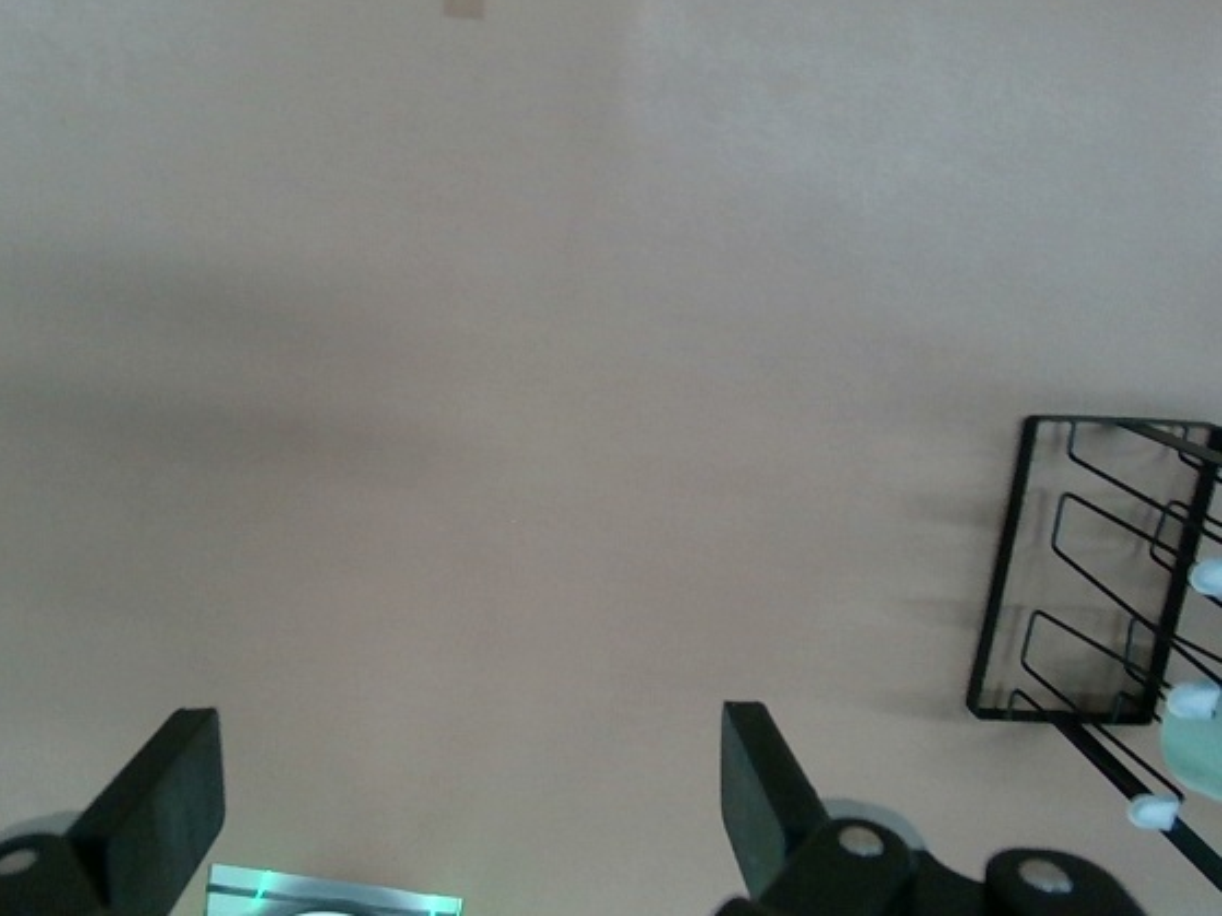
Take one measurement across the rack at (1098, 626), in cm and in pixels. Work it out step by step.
Real size ≈ 22.3 cm
Edges: (1080, 753), (1149, 421)
Size in pixels = √((1149 − 1080)² + (753 − 421)²) = 339 px
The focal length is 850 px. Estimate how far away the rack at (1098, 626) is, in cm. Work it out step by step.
Depth = focal length × real size / size in pixels = 850 × 22.3 / 339 = 55.9 cm
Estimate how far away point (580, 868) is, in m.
0.644
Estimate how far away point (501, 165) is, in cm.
51.4
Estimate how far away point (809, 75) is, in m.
0.503
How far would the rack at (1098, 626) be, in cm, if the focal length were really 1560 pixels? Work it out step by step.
Depth = focal length × real size / size in pixels = 1560 × 22.3 / 339 = 102.6 cm
